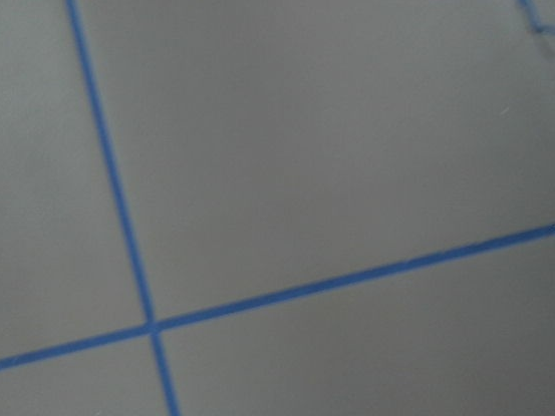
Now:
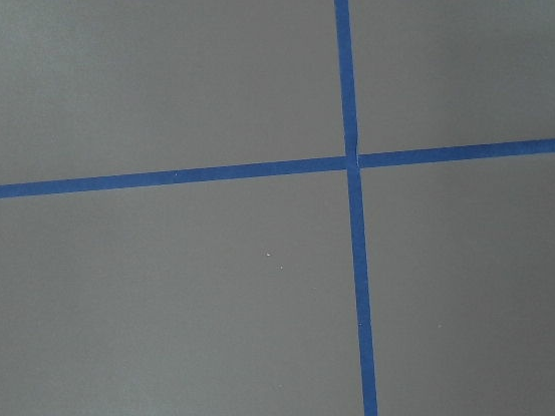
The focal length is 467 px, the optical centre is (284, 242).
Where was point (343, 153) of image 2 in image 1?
[147, 322]
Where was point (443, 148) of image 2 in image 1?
[224, 306]
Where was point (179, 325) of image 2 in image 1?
out of view
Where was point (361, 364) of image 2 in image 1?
out of view
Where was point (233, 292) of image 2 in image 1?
out of view
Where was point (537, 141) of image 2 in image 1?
[295, 288]
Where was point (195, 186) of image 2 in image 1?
[35, 367]
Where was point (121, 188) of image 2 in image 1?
out of view
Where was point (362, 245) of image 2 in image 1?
[174, 394]
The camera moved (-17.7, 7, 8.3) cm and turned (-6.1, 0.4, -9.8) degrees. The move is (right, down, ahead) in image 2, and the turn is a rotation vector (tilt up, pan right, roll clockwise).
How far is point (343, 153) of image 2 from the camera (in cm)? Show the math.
Match in image 1: (147, 322)
Lens distortion: small
With the camera's turn undone = (147, 322) rotated by (6.1, -0.4, 9.8) degrees = (137, 247)
Disparity in x = 137 - 343 = -206 px
Pixels from centre = 137 - 284 = -147 px
Depth = (focal length * move right - pixels from centre * move ahead) / disparity = (467 * (-17.7) - (-147) * 8.3) / (-206) = (-8265.9 - (-1220.1)) / (-206) = -7045.8 / (-206) = 34.2 cm
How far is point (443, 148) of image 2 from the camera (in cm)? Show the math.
Match in image 1: (224, 306)
Lens distortion: small
With the camera's turn undone = (224, 306) rotated by (6.1, -0.4, 9.8) degrees = (215, 245)
Disparity in x = 215 - 443 = -228 px
Pixels from centre = 215 - 284 = -69 px
Depth = (focal length * move right - pixels from centre * move ahead) / disparity = (467 * (-17.7) - (-69) * 8.3) / (-228) = (-8265.9 - (-572.7)) / (-228) = -7693.2 / (-228) = 33.7 cm
